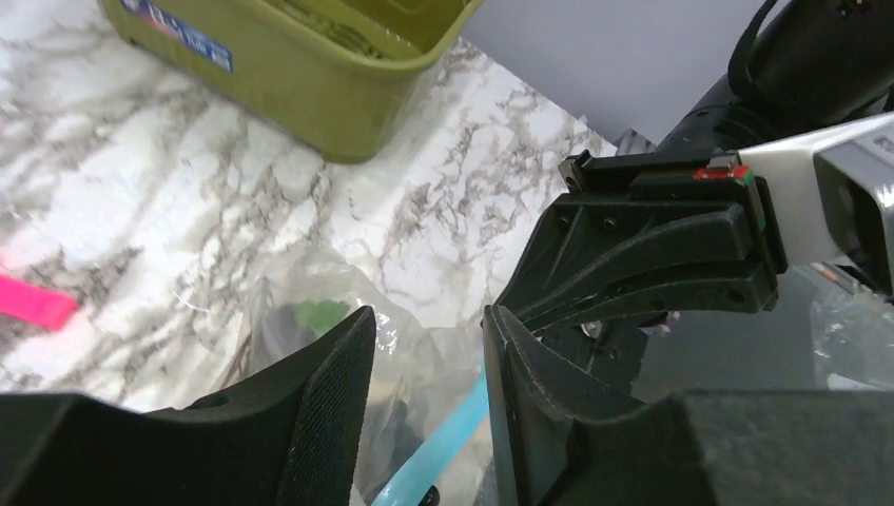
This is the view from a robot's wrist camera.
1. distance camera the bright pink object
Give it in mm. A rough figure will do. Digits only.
348
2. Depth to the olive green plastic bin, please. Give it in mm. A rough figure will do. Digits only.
397
